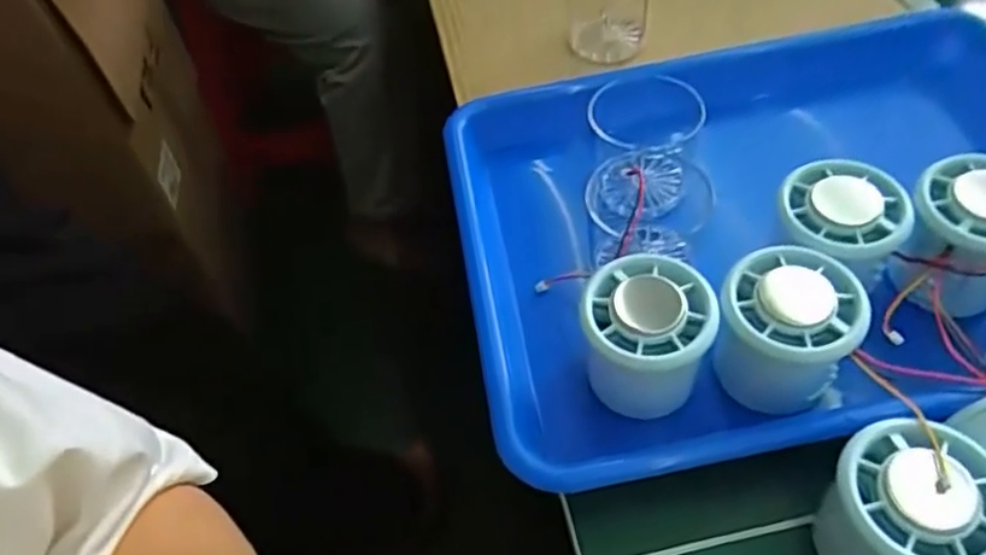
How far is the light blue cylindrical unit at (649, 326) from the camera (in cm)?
32.5
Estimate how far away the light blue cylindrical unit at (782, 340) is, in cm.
31.4
